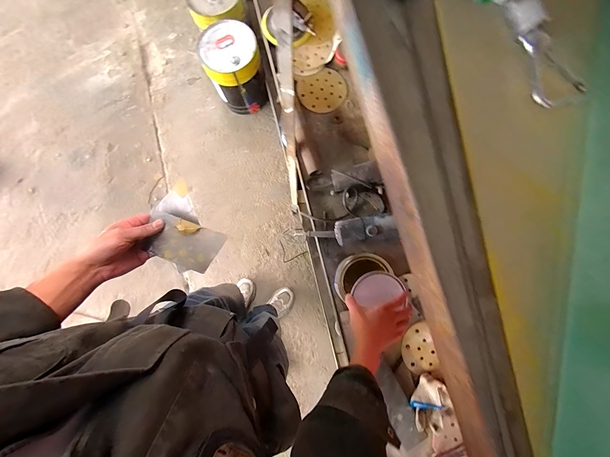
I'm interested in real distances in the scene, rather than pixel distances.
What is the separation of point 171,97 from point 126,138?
353 millimetres

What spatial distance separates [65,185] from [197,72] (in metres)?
0.97

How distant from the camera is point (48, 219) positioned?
1.37m

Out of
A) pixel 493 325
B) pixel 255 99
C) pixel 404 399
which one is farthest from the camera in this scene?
pixel 255 99

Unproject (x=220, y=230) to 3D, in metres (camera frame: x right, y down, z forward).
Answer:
(-0.457, 0.011, 1.434)

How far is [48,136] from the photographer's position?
145.1 cm

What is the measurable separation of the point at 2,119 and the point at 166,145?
0.88m

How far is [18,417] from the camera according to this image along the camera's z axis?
0.510 ft

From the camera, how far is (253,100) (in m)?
1.43

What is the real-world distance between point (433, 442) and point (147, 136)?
5.967 ft

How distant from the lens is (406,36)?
17.6cm

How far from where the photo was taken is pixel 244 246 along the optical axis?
4.630 ft

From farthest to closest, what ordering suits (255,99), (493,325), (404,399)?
(255,99) > (404,399) > (493,325)

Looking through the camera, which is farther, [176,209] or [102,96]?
[102,96]

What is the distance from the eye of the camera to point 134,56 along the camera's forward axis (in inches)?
64.37

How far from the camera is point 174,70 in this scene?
1628 millimetres

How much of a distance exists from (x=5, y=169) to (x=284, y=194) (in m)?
1.49

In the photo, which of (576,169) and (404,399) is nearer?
(576,169)

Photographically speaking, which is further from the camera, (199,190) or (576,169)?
(199,190)

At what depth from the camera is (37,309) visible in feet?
1.12

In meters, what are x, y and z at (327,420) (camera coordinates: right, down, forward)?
(0.031, 0.273, 0.380)

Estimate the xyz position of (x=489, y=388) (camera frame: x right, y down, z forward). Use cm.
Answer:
(10.2, 8.9, 14.9)

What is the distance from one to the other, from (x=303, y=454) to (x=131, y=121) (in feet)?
5.89
